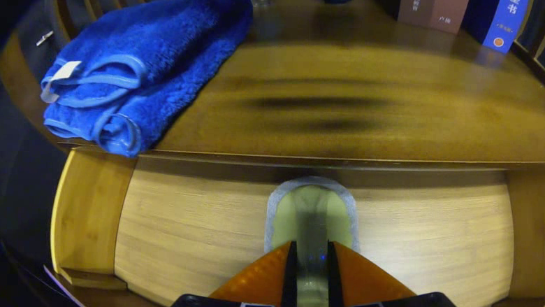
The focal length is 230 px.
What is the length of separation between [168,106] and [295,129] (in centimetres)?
7.7

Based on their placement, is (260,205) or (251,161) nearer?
(251,161)

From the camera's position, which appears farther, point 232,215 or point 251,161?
point 232,215

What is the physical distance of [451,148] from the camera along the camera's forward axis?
91 mm

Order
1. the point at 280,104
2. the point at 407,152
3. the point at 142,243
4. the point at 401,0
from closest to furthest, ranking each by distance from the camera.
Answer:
the point at 407,152 → the point at 280,104 → the point at 401,0 → the point at 142,243

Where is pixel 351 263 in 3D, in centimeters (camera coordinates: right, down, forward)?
(3.9, 6.6, 10.1)

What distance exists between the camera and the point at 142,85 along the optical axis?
110 millimetres

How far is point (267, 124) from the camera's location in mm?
120

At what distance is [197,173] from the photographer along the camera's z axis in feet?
0.847

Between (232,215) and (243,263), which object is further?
(232,215)

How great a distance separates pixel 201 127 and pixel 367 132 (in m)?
0.091

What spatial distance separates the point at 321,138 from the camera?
0.358ft

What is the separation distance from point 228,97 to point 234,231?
15.0 cm

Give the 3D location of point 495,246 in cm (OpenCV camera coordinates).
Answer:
(23.5, 12.1, 13.6)

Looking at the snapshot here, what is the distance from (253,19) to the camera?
0.697 feet

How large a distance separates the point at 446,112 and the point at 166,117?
165 mm

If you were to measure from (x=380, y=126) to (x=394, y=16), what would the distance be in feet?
0.624

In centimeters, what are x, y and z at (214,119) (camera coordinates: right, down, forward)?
(-3.5, -2.3, 13.0)

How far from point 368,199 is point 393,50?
15.9cm

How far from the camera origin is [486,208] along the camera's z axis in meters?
0.163

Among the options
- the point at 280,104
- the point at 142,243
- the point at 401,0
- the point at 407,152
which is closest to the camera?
the point at 407,152

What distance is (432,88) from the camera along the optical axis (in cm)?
11.6

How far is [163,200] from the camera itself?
0.816 feet
